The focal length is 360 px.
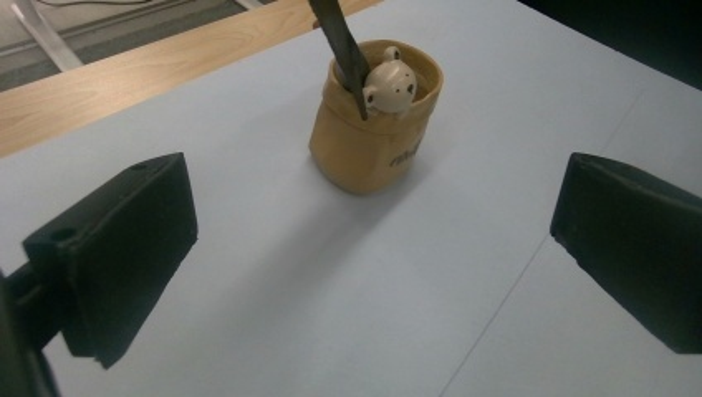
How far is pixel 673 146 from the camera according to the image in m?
0.35

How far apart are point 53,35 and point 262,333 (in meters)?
1.58

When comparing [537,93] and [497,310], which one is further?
[537,93]

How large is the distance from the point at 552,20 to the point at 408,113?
400 millimetres

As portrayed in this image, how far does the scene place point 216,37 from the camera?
0.39 meters

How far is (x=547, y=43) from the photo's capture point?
43.7 cm

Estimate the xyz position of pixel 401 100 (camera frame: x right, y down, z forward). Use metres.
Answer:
(0.026, -0.052, 0.187)

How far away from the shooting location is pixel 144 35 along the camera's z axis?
1365 millimetres

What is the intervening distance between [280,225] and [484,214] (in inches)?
5.91

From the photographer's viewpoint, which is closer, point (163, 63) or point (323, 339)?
point (323, 339)

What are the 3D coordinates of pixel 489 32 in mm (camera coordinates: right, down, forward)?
(168, -202, 434)

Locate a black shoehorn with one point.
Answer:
(338, 43)

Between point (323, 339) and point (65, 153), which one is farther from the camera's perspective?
point (65, 153)

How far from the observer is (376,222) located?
0.827 ft

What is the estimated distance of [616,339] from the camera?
226 mm

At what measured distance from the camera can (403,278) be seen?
0.23 metres

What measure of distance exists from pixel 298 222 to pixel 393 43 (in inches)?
5.45

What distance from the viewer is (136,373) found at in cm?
17.8
